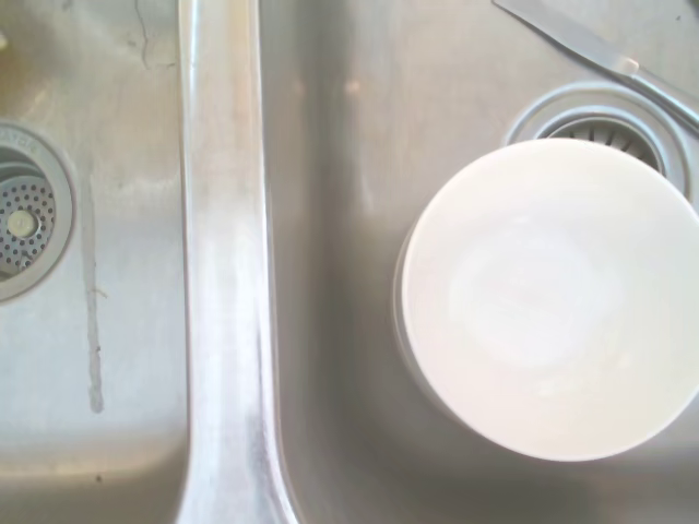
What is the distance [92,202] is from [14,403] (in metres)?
0.118

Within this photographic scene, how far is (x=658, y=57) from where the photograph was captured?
0.361 m

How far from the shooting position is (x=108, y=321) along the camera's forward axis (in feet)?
1.178

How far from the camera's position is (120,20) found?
1.178ft

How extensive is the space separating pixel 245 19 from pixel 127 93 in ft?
0.574

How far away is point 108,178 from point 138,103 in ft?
0.147

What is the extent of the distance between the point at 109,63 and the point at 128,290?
0.406ft

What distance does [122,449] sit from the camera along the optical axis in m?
0.359

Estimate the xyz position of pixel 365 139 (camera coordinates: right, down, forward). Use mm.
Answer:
(4, -70, 361)

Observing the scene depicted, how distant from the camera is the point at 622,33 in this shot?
0.362 metres

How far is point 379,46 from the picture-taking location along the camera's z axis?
0.361 meters

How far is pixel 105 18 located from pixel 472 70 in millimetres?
202

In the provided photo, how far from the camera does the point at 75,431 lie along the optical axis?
1.180ft

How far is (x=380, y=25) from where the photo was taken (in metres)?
0.360

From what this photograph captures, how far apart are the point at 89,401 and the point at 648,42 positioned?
36.3cm

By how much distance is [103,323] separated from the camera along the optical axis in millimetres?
359

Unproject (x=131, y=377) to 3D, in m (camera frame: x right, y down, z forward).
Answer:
(-0.125, 0.061, 0.363)

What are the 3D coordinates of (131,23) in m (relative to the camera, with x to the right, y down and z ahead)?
(-0.123, -0.132, 0.359)
